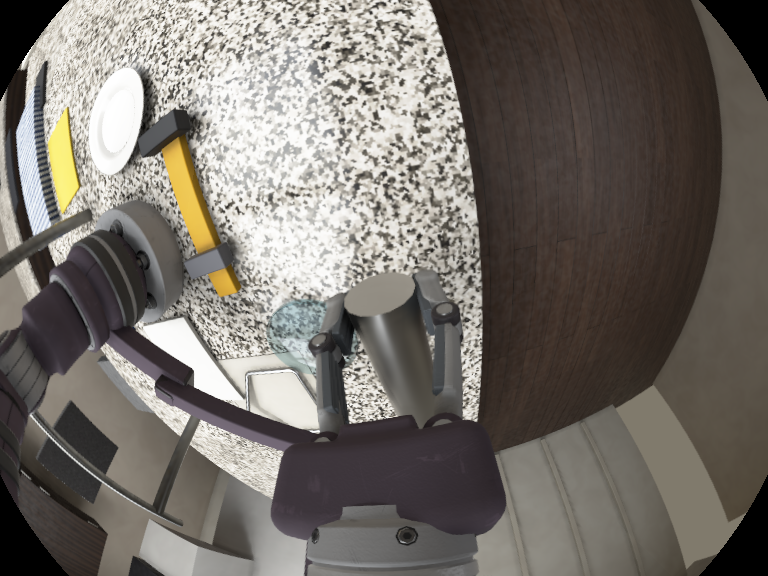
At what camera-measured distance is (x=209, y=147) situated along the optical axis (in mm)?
201

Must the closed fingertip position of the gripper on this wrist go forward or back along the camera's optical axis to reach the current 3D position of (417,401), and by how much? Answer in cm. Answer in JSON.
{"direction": "forward", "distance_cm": 1.8}

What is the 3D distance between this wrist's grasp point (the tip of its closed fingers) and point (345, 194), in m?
0.153

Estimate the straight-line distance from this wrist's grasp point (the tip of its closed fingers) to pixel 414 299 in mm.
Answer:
19

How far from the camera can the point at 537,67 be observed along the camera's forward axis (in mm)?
712

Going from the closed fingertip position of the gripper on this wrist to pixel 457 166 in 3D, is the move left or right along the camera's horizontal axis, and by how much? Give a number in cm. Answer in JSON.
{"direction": "right", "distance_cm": 7.1}

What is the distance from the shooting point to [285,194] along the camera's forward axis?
0.768 ft

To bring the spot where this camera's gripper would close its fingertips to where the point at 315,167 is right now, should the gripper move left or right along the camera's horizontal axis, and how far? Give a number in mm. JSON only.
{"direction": "left", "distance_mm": 66}

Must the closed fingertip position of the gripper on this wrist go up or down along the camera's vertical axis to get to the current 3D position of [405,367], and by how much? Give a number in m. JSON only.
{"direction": "down", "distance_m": 0.031}

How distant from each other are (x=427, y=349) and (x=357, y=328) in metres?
0.042

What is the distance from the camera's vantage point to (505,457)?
2.276 metres

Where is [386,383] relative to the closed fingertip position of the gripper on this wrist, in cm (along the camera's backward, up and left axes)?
(-1.3, -4.4, -0.1)

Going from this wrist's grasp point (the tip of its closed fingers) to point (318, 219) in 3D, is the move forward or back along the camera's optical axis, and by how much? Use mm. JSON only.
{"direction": "forward", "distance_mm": 120}

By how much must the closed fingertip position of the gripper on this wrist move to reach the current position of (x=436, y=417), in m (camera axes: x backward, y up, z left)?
(0.067, -0.024, -0.014)

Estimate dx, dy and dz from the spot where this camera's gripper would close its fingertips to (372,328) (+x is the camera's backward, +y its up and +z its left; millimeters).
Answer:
(14, -7, 5)

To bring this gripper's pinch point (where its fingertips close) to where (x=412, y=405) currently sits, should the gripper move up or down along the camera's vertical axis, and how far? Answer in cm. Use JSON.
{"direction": "down", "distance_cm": 6.3}

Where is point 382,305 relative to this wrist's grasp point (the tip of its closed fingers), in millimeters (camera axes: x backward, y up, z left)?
(14, 3, 1)

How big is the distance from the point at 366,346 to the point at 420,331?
0.092 ft

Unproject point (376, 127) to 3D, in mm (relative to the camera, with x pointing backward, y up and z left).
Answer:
(-206, 148, 7)

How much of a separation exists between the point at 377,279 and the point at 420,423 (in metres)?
0.108
